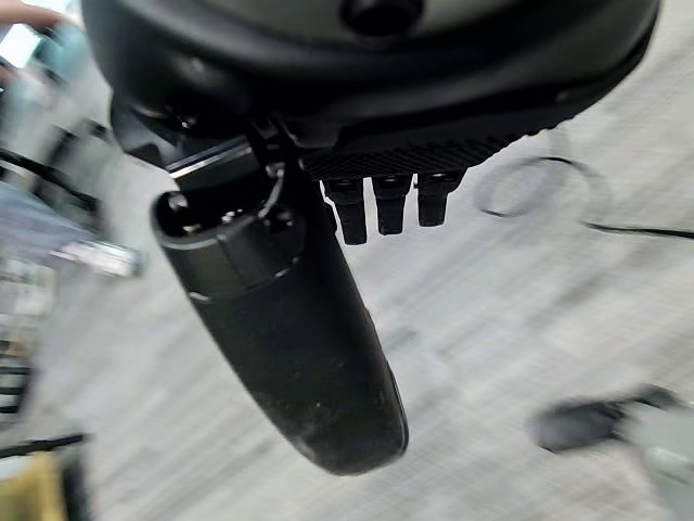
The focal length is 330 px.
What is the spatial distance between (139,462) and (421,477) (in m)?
0.891

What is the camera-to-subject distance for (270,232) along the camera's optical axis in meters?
0.060

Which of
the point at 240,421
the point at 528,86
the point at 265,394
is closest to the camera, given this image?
the point at 528,86

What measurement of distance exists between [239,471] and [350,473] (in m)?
0.912

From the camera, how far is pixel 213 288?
0.064m

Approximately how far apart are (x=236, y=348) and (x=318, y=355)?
0.018 m

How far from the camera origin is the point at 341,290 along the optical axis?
7.4cm

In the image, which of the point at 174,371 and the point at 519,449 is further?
the point at 174,371

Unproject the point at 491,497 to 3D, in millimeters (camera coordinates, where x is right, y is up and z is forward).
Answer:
(261, -407, 583)

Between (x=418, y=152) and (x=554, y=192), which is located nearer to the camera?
(x=418, y=152)

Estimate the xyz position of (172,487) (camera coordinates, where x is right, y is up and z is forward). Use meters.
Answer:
(-0.495, -0.623, 0.933)

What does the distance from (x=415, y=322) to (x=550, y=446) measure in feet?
1.021

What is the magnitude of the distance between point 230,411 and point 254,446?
0.115m

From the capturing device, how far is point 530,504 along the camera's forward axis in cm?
55.4

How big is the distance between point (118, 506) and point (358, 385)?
54.29 inches

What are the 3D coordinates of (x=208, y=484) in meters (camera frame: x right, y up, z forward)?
(-0.369, -0.577, 0.878)

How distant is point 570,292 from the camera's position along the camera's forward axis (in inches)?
23.53

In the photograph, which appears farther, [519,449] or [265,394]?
[519,449]

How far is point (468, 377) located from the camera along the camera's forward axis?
2.098 ft

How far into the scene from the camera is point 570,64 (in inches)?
1.84

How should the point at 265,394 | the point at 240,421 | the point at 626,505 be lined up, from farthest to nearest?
1. the point at 240,421
2. the point at 626,505
3. the point at 265,394

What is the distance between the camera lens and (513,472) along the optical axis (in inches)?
22.64

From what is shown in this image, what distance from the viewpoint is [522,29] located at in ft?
0.138
